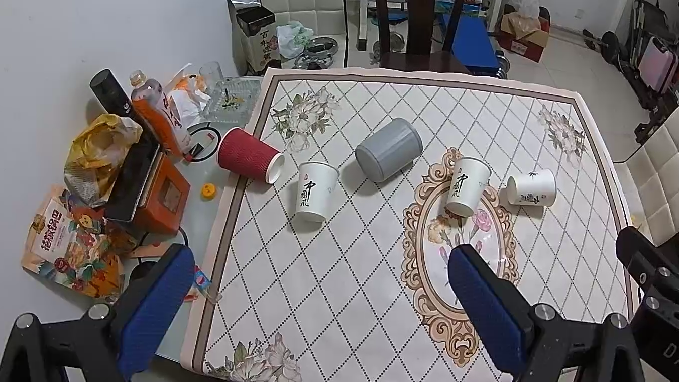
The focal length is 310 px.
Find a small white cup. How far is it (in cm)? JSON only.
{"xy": [532, 186], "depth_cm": 46.9}
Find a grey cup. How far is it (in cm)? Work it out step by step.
Position in the image: (388, 154)
Edges: (361, 171), (417, 131)
Size in the image = √((417 - 361)² + (171 - 131)²) = 69 px
Physical size ≈ 12.6 cm
Distance = focal length × physical size / size in the image = 310 × 12.6 / 69 = 56.6 cm
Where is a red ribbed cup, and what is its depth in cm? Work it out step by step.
Position in the image: (249, 155)
Edges: (242, 176), (258, 139)
Size in the image = √((258 - 242)² + (176 - 139)²) = 40 px
Physical size ≈ 7.6 cm
Distance = focal length × physical size / size in the image = 310 × 7.6 / 40 = 58.9 cm
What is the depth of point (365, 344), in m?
0.41
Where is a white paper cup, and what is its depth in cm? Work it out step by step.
Position in the image: (315, 198)
Edges: (297, 188), (331, 197)
Size in the image = √((331 - 297)² + (197 - 188)²) = 35 px
Physical size ≈ 6.0 cm
Distance = focal length × physical size / size in the image = 310 × 6.0 / 35 = 53.1 cm
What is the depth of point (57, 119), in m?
0.42
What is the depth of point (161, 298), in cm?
8.7
